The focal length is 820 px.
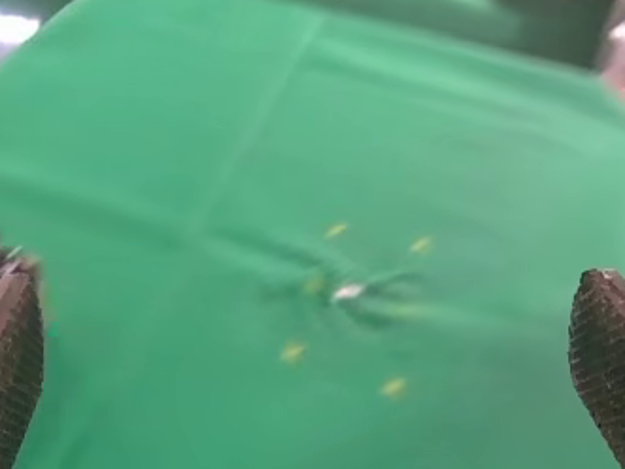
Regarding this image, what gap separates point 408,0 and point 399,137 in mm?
2129

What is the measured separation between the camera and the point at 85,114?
0.688m

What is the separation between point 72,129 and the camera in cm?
66.8

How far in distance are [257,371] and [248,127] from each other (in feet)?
0.862

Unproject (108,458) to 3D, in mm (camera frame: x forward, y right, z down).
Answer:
(441, -112, 123)

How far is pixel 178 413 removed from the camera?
1.543 feet

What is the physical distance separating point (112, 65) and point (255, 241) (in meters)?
0.268

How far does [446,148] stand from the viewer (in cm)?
71.0

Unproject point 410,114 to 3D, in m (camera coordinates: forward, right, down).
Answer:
(0.741, 0.086, -0.106)

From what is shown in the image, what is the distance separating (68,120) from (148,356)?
269 millimetres

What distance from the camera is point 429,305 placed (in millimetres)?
564

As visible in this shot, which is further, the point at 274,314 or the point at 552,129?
the point at 552,129

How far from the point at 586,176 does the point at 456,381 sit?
272 mm

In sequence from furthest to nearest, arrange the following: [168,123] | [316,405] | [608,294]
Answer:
[168,123], [316,405], [608,294]

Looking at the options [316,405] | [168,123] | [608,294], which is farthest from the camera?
[168,123]

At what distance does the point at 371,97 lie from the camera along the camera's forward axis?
75.5 centimetres

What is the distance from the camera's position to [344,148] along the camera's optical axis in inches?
27.28

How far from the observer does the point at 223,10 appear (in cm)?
85.4

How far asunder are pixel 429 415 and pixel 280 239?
0.174 meters

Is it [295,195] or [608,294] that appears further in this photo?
[295,195]

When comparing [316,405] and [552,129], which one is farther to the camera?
[552,129]

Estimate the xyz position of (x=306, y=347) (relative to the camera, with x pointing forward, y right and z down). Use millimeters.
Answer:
(523, -5, 72)

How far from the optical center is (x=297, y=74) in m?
0.770
